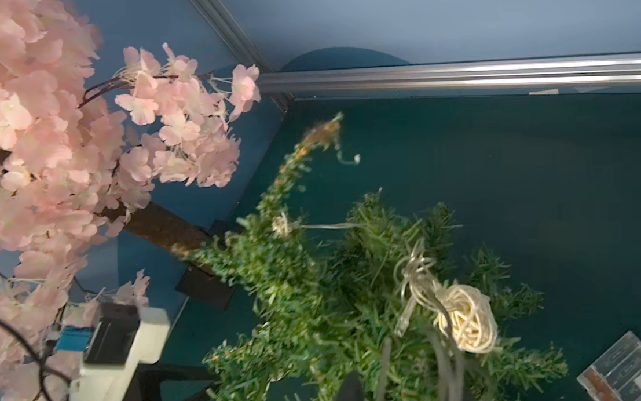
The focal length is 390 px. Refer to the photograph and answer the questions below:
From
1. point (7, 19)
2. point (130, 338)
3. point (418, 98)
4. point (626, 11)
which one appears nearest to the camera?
point (130, 338)

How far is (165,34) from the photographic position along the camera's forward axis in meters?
0.760

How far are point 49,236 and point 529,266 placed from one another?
0.594 metres

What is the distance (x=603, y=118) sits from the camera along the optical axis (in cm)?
53.4

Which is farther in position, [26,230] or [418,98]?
[418,98]

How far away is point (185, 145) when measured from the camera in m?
0.490

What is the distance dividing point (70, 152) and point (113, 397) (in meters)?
0.267

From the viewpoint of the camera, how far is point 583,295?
0.444m

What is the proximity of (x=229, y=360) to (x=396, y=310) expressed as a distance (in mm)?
112

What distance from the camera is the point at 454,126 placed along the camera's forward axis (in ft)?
2.228

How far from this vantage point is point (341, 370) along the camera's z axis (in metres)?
0.262

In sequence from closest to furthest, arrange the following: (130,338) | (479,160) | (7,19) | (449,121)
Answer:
(130,338) < (7,19) < (479,160) < (449,121)

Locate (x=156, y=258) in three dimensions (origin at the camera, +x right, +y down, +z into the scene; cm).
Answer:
(-29.2, 9.7, 80.0)

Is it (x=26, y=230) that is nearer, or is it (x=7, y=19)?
(x=7, y=19)

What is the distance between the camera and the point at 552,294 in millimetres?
463

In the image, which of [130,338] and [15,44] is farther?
[15,44]

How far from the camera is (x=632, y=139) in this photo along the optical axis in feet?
1.631

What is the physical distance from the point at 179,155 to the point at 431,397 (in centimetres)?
37.9

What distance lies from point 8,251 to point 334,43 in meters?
0.556

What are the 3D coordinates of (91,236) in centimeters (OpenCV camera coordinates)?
(-27.5, 3.9, 54.7)

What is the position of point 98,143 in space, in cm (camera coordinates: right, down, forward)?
(-25.4, -6.5, 51.5)

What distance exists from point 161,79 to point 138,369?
0.938 feet

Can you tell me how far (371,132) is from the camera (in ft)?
2.555
